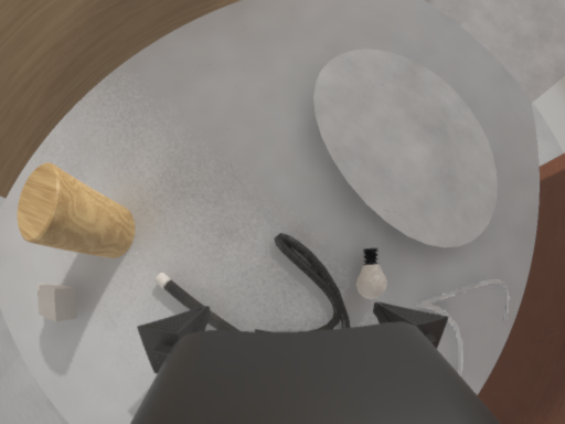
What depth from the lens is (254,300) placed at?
153 mm

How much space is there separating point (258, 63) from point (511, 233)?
1.242ft

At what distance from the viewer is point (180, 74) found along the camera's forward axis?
20.0 cm

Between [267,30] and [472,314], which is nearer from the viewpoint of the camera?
[472,314]

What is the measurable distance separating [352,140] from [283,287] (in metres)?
0.131

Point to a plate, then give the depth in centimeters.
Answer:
[407,146], 19.6 centimeters

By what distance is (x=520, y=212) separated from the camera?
204mm

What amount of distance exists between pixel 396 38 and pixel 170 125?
0.361 metres

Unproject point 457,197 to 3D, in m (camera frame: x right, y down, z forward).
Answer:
(0.178, -0.015, 0.186)

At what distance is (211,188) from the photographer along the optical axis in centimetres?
17.1

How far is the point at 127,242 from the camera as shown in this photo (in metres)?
0.145

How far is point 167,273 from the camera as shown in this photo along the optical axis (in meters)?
0.151

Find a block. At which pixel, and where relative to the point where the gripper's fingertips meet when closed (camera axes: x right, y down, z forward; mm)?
(56, 301), offset (-187, 13, -16)

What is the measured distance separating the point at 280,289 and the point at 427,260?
0.432 ft

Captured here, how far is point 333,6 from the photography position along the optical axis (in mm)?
272

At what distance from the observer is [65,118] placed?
17.6 centimetres

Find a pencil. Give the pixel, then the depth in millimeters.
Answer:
[191,301], 140 millimeters

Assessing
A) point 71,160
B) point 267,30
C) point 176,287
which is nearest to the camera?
point 176,287

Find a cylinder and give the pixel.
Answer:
(72, 215)

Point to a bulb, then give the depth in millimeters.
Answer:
[371,276], 145 millimeters

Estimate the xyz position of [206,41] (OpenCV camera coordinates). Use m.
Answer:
(-0.094, -0.211, 0.218)

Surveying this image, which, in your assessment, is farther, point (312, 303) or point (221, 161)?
point (221, 161)
